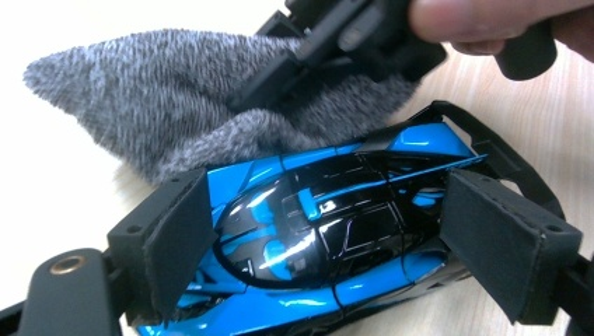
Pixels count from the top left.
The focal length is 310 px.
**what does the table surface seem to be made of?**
light wood or wood-look laminate

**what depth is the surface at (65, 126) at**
158 millimeters.

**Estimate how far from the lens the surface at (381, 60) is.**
95 millimeters.

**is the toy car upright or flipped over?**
upright

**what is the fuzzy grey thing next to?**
it's next to the blue and black toy car.

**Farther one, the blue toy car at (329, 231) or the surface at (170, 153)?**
The surface at (170, 153).

